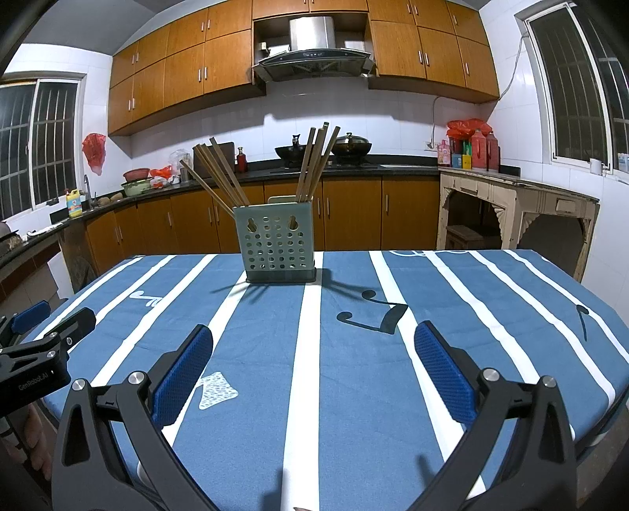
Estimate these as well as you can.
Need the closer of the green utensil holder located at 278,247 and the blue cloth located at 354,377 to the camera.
blue cloth
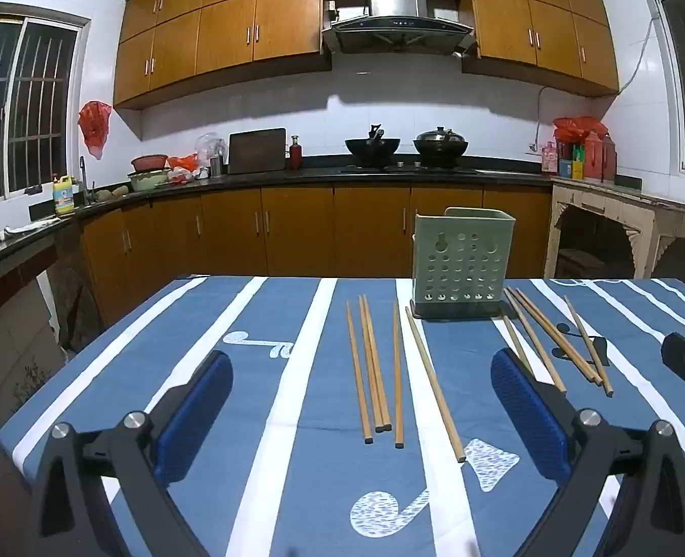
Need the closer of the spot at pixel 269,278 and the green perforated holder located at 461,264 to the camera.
green perforated holder located at 461,264
